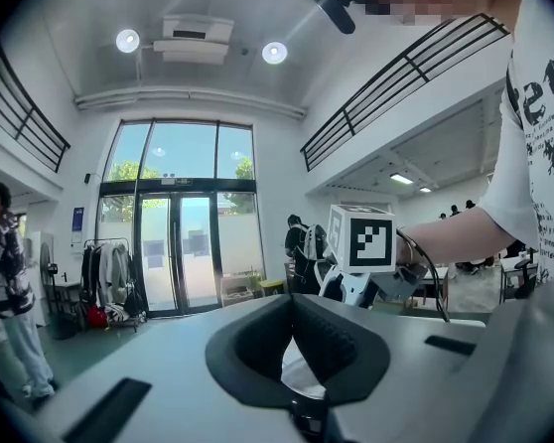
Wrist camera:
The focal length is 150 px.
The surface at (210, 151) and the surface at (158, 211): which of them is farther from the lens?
The surface at (210, 151) is deeper.
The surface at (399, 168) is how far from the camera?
Approximately 3.19 meters.
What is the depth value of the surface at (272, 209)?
Its depth is about 3.82 meters.
